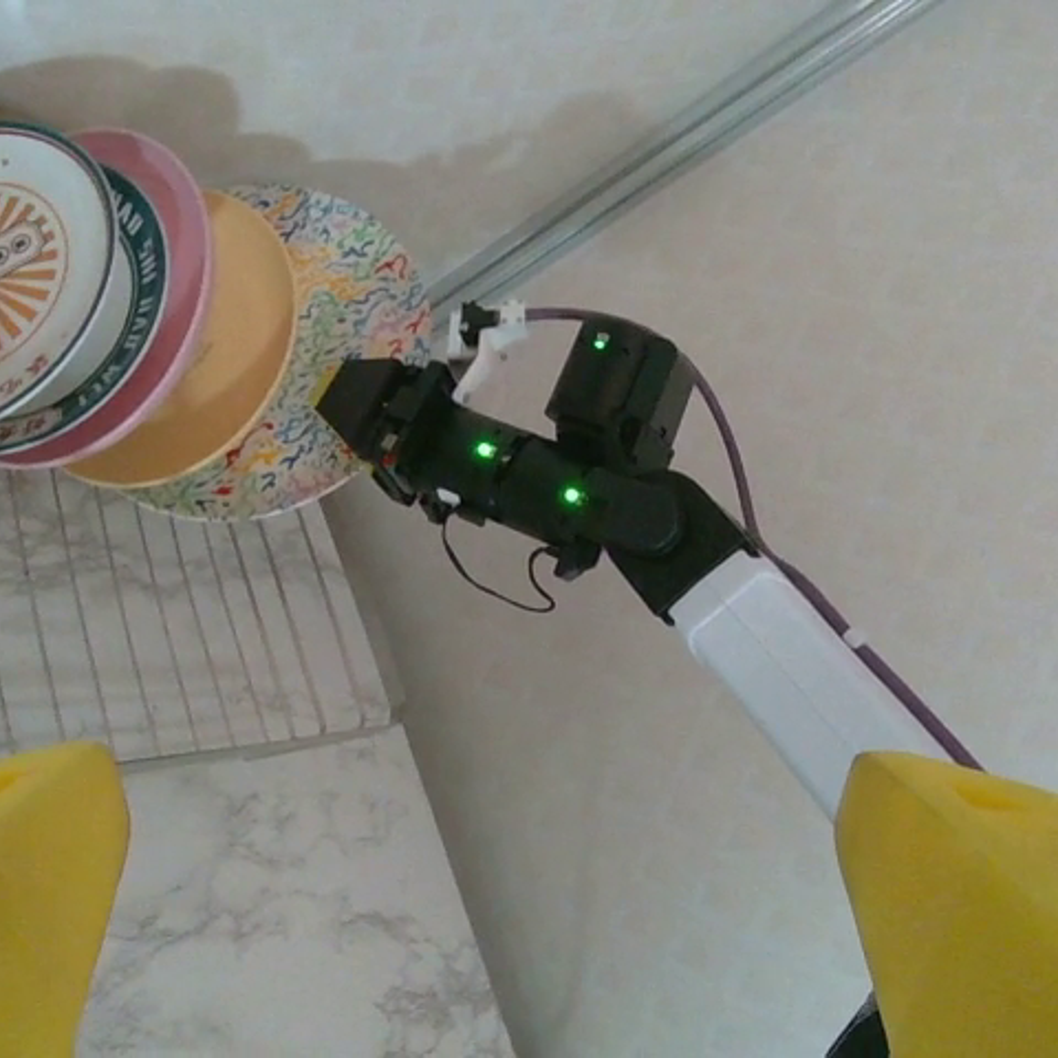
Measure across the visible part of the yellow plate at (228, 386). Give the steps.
Actual span ≈ 17.4 cm
Edge pixels: (143, 485), (272, 229)
Span in the image = √((272 − 143)² + (485 − 229)²) = 287 px
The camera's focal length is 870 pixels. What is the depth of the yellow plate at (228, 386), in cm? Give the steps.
Depth = focal length × actual span ÷ span in the image = 870 × 17.4 ÷ 287 = 52.7 cm
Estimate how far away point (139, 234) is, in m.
0.463
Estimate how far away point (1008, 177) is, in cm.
64.0
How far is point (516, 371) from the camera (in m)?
0.820
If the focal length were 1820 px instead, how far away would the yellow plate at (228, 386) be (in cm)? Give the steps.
Depth = focal length × actual span ÷ span in the image = 1820 × 17.4 ÷ 287 = 110.3 cm
